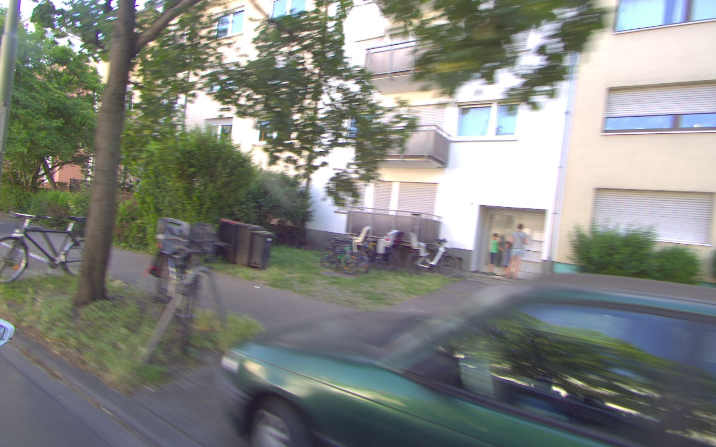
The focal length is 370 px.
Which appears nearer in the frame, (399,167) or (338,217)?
(399,167)

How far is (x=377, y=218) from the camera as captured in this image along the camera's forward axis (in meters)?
12.6

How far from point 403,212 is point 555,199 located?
5069 millimetres

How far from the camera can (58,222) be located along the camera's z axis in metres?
13.0

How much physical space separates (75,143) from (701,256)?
21.5m

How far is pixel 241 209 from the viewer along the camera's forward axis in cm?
1288

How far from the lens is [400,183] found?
1385 cm

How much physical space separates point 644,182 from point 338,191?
8732 millimetres

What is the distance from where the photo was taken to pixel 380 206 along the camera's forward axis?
46.8 feet

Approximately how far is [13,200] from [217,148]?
1229cm

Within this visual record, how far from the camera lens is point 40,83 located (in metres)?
15.8

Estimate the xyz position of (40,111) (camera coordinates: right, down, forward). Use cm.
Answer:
(-1188, -437, 1368)

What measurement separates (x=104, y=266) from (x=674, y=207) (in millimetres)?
12632

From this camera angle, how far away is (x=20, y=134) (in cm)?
1326

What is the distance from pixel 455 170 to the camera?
12.7m

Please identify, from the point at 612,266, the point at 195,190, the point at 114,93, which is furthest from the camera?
the point at 612,266

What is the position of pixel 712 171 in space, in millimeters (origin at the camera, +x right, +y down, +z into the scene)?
(8797, -1480, 9182)

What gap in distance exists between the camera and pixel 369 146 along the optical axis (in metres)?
6.98

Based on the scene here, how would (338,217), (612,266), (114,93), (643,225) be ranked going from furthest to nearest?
(338,217)
(643,225)
(612,266)
(114,93)

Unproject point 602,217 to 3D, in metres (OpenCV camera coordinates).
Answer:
(6.93, -0.43, 10.49)

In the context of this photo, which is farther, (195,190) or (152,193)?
(152,193)

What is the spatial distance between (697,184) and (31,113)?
22021 millimetres

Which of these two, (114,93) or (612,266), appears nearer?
(114,93)
